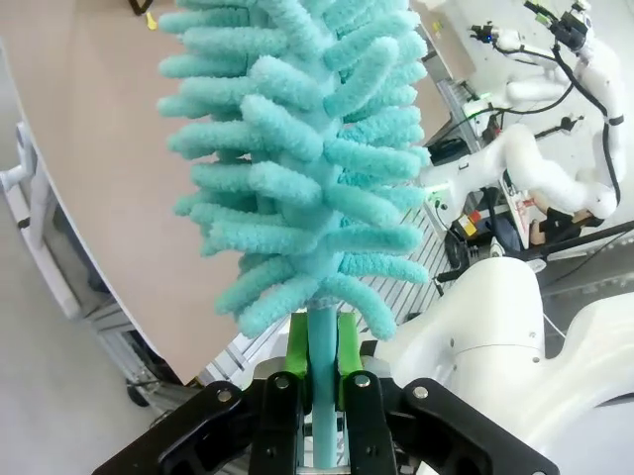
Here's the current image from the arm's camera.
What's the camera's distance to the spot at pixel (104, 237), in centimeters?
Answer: 29.0 centimeters
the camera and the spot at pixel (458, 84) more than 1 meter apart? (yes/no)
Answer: yes
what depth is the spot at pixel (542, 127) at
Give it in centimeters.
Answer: 233.1 centimeters
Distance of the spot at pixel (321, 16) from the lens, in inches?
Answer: 3.0 inches
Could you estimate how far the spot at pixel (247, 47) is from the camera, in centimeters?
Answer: 7.9 centimeters
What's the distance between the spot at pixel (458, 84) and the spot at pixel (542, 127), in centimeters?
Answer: 87.7 centimeters
